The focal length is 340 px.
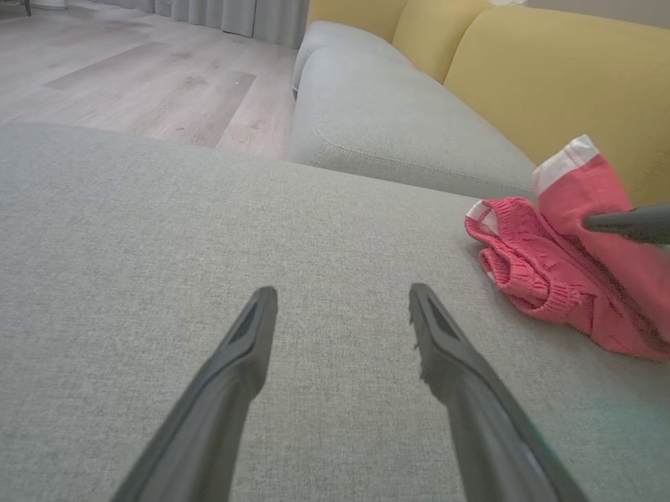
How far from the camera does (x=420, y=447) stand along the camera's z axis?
17.2 cm

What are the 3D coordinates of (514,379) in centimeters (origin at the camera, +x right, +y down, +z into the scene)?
(11.7, 8.4, 21.5)

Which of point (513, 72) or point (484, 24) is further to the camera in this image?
point (484, 24)

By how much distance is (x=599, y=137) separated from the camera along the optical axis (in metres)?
0.702

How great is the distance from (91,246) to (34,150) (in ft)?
0.580

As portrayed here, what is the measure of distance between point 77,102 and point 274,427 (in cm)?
160.2

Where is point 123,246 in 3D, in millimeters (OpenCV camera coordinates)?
(-145, -3, 234)

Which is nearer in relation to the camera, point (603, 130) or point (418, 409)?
point (418, 409)

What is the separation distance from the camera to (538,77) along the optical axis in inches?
36.79

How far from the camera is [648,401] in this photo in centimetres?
22.7

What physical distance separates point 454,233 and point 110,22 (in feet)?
10.532

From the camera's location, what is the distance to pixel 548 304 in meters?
0.245

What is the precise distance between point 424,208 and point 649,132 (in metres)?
0.562

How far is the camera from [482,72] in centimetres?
123.1

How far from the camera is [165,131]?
1273 mm

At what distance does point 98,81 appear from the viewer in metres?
1.502

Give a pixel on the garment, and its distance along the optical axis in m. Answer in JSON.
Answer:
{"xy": [565, 291], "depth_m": 0.245}

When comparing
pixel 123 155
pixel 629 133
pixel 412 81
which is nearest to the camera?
pixel 123 155
